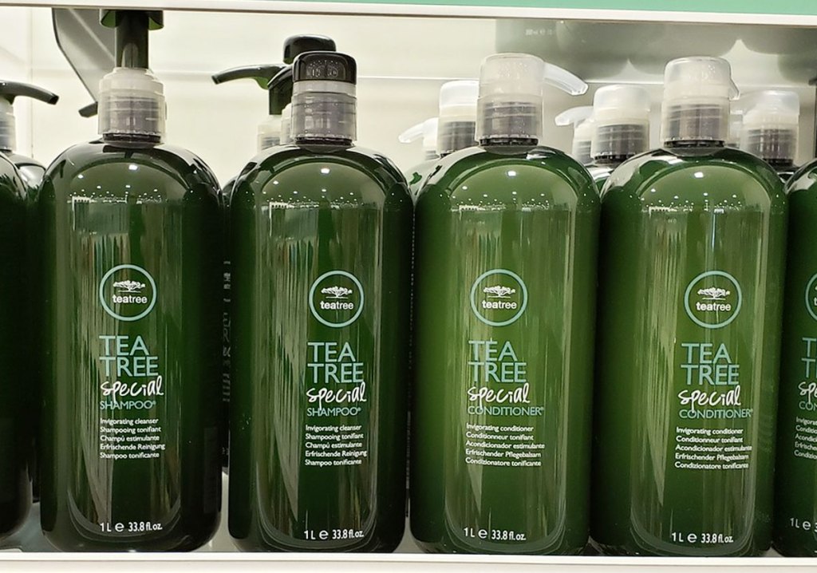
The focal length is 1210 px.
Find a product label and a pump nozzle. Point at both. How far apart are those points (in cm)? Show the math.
Product label: pixel (499, 381), depth ≈ 60.4 cm
Pump nozzle: pixel (132, 80), depth ≈ 62.2 cm
Difference across the image ≈ 24.3 cm
Depth difference = 62.2 − 60.4 = 1.8 cm
Distance = √(difference across the image² + depth difference²) = √(24.3² + 1.8²) = 24.4 cm
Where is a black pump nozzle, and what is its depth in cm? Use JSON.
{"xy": [256, 75], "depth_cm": 81.2}
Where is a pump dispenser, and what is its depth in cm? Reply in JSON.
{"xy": [130, 325], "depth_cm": 60.5}
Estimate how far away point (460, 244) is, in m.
0.605
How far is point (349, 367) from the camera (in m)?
0.611
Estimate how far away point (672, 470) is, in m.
0.611
